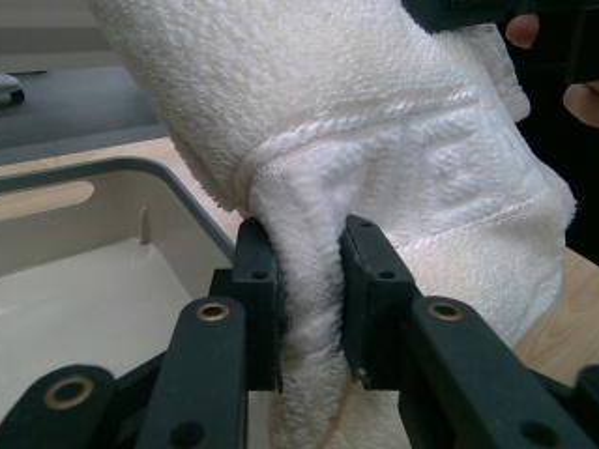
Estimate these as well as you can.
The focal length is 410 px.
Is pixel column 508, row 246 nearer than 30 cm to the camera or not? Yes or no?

Yes

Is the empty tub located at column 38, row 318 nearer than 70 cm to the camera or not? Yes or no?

Yes

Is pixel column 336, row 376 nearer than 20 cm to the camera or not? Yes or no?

Yes

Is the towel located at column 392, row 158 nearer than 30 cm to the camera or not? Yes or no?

Yes

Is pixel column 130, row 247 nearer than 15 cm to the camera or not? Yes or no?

No

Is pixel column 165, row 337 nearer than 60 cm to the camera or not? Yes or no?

Yes

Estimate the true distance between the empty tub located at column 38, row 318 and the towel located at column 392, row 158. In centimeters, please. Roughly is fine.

Around 30 cm, point to point.

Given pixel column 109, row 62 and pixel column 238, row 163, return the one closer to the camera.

Looks like pixel column 238, row 163.

